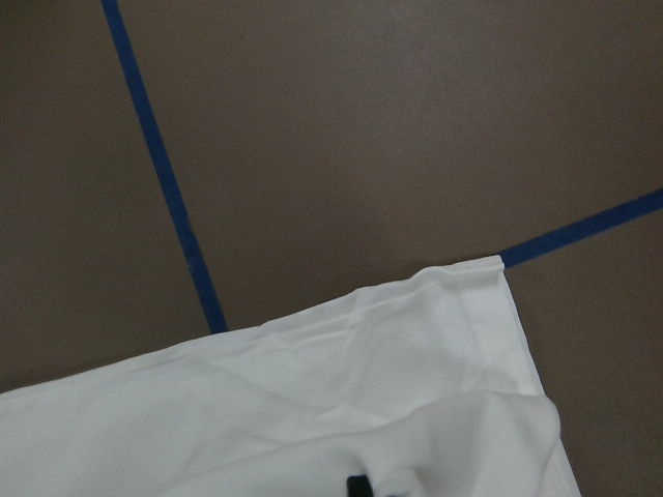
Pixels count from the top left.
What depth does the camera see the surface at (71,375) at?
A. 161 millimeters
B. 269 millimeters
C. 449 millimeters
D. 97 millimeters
B.
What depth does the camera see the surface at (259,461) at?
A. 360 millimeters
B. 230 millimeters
B.
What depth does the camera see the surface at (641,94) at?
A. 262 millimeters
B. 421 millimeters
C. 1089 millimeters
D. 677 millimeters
A.
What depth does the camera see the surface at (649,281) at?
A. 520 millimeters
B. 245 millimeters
B.
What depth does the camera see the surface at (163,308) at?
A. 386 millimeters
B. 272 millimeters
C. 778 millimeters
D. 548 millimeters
B.
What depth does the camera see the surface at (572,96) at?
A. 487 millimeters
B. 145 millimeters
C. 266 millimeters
C.
